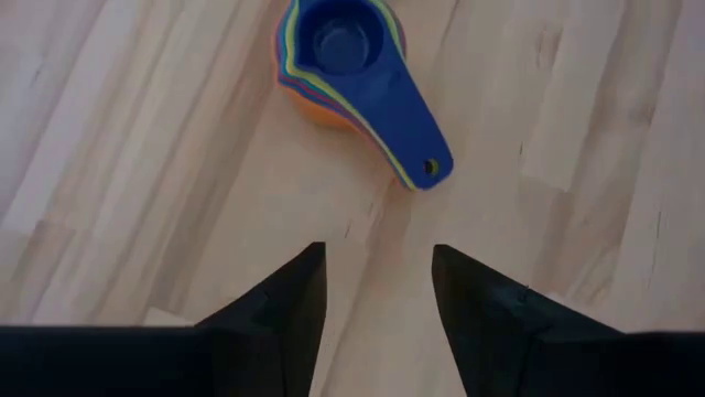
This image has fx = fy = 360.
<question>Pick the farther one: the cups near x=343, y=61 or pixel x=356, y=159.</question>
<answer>pixel x=356, y=159</answer>
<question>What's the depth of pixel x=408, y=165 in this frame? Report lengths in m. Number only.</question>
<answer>0.209</answer>
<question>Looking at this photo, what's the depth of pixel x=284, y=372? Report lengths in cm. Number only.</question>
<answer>6.1</answer>
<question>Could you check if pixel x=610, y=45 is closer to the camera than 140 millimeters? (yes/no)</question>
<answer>no</answer>
